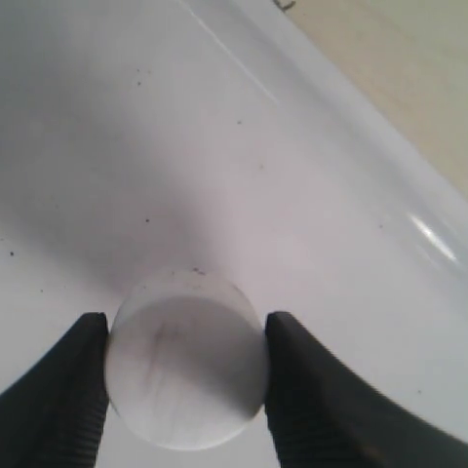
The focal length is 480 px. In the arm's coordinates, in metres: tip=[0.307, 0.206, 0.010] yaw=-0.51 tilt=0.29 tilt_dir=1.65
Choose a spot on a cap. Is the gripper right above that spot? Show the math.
Cap: at (185, 374)
Spot straight below the gripper: (188, 350)
Error right in the image ≈ 0.003 m
Error up in the image ≈ 0.004 m
Image right, in the arm's axes = (cos(yaw), sin(yaw)) = (cos(-0.51), sin(-0.51)) = (0.873, -0.488)
Image up, in the arm's axes = (-sin(yaw), cos(yaw)) = (0.488, 0.873)
Move = error right × image right + error up × image up = 0.003 × (0.873, -0.488) + 0.004 × (0.488, 0.873) = (0.005, 0.002) m
Target = tip + move = (0.307, 0.206) + (0.005, 0.002) = (0.312, 0.208) m
Length of the move = √(0.005² + 0.002²) = 0.005 m
Lined up (within 0.02 m)? 0.005 < 0.02, so yes
